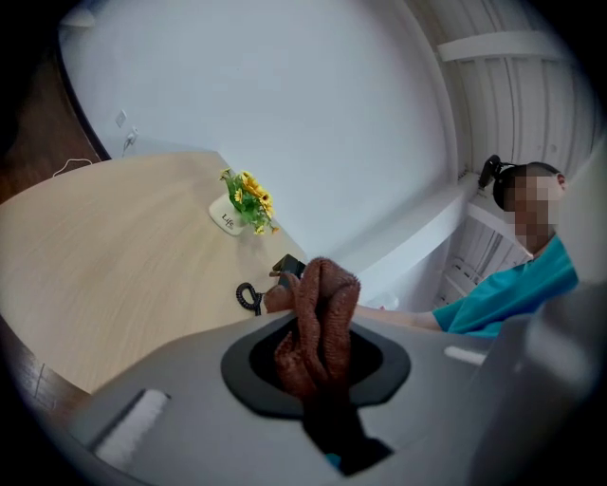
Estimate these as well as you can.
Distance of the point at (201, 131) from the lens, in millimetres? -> Close to 600 millimetres.
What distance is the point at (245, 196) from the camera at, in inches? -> 14.1 inches from the camera.
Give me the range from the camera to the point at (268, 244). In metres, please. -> 0.631 metres, roughly.
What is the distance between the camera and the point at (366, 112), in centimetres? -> Its depth is about 71.5 centimetres.
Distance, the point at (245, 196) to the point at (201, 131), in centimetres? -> approx 72.1 centimetres
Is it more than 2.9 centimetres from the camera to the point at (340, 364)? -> yep
